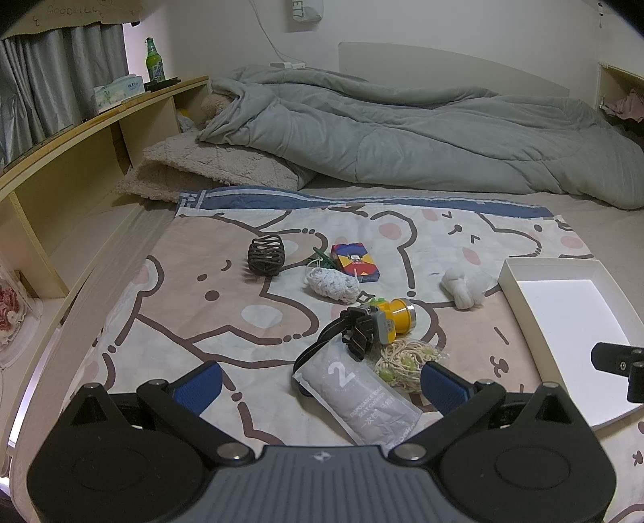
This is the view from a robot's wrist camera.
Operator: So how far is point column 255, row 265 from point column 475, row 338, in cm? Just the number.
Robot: 36.3
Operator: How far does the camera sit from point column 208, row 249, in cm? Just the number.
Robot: 55.2
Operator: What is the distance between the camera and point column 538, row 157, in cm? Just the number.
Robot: 68.4
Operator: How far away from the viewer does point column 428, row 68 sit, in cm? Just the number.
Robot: 91.7
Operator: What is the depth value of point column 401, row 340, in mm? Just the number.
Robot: 384
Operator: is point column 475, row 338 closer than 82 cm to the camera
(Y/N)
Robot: Y
